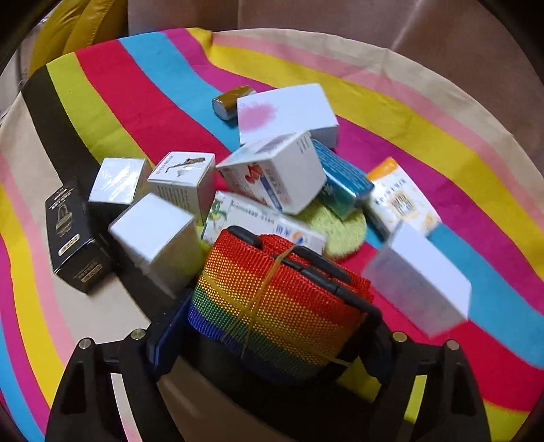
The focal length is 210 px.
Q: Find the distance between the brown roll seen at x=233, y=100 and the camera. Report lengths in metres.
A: 0.184 m
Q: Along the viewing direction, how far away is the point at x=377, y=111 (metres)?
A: 0.166 m
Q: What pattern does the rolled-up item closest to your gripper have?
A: It has rainbow-coloured stripes.
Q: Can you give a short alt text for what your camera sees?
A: Gripper near a pile of small boxes
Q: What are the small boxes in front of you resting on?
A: The small boxes are resting on a colourful striped cloth.
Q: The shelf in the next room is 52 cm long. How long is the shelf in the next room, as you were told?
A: The shelf in the next room is 52 cm long.
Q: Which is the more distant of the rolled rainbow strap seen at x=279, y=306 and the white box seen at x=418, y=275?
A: the white box
